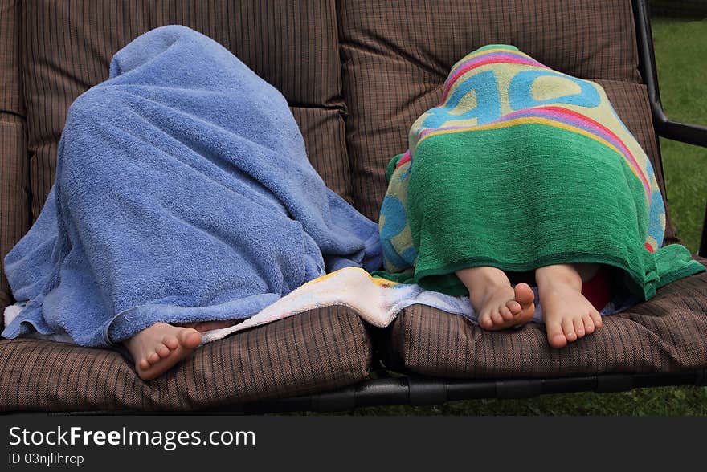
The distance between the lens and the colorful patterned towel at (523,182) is 2.14 metres.
